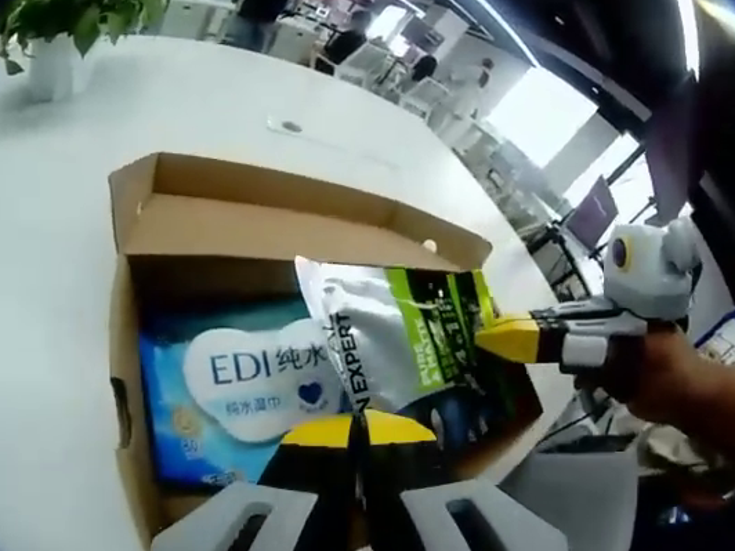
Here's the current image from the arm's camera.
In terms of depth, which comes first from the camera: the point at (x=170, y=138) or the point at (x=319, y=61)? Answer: the point at (x=170, y=138)
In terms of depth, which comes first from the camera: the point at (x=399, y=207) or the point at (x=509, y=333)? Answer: the point at (x=509, y=333)
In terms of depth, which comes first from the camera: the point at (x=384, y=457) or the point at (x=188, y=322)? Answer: the point at (x=384, y=457)
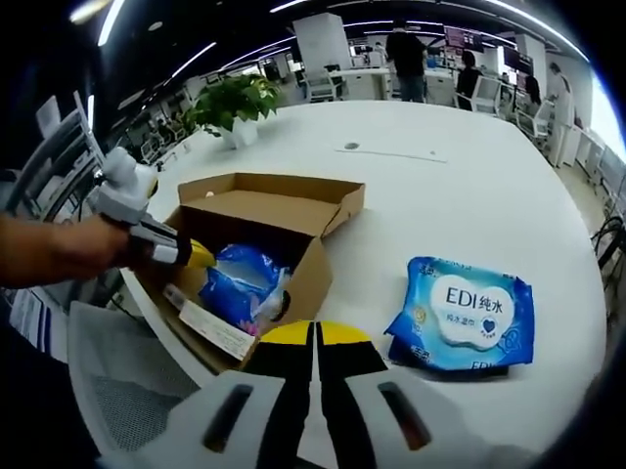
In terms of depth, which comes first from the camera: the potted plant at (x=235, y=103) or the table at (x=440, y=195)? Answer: the table
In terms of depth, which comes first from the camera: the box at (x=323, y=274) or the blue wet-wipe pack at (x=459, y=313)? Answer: the blue wet-wipe pack
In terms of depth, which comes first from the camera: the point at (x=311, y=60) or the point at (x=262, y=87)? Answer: the point at (x=262, y=87)
